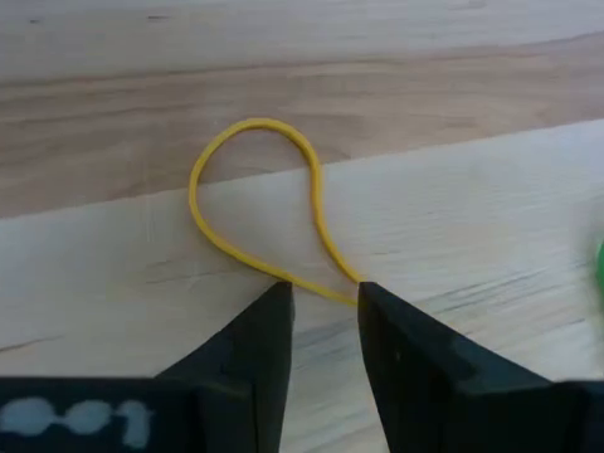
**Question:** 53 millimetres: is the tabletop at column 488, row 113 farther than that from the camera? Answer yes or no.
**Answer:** Yes

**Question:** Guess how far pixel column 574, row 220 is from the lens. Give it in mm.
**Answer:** Roughly 136 millimetres

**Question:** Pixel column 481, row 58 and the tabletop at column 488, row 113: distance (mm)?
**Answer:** Roughly 16 millimetres

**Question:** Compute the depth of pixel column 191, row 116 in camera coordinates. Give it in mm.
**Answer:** Roughly 101 millimetres

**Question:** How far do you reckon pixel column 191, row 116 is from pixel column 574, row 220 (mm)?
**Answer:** Roughly 125 millimetres

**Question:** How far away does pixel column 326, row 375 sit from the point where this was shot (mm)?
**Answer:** Roughly 116 millimetres

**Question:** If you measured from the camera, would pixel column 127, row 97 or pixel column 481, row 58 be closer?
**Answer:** Pixel column 127, row 97

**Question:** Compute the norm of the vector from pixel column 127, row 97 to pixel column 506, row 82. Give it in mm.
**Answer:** Roughly 109 millimetres

